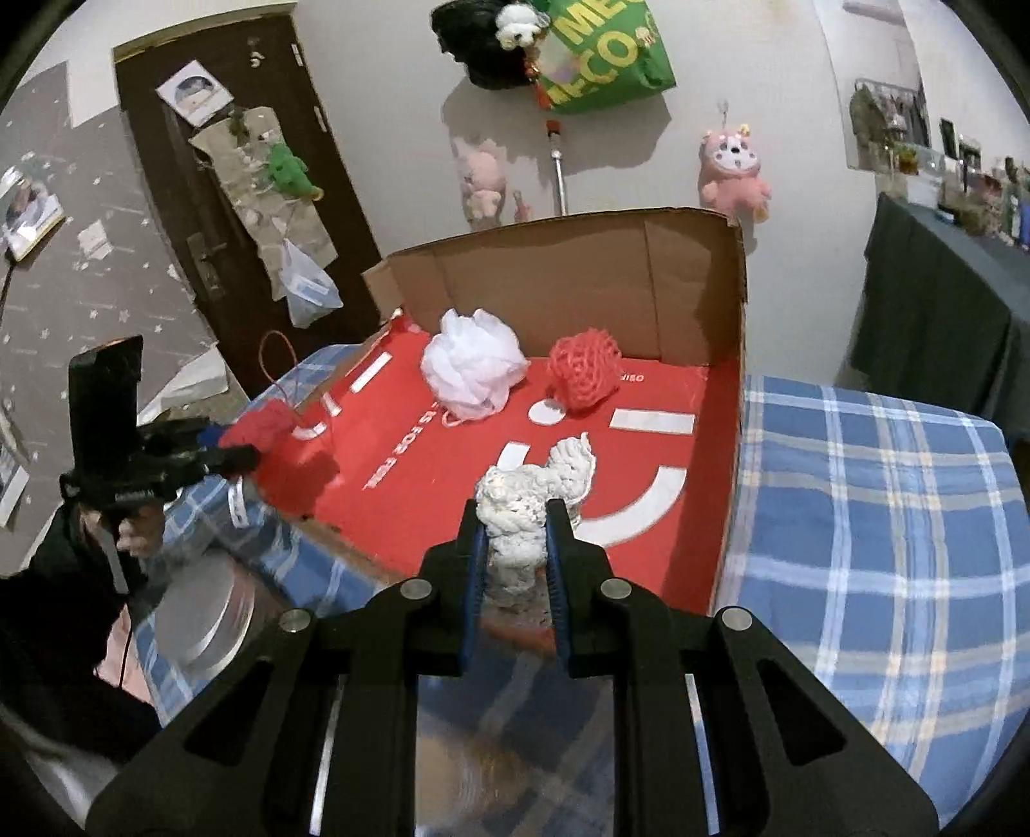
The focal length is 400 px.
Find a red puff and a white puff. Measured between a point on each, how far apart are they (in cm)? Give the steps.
Red puff: pixel (582, 367), depth ≈ 28.6 cm
White puff: pixel (473, 370), depth ≈ 33.2 cm
Gap in the image plane ≈ 8.4 cm
Depth gap = 33.2 - 28.6 = 4.6 cm
Straight-line distance = sqrt(gap in the image plane^2 + depth gap^2) = sqrt(8.4^2 + 4.6^2) = 9.6 cm
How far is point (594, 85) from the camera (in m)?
0.67
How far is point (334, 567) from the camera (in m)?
0.25
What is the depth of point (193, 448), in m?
0.24
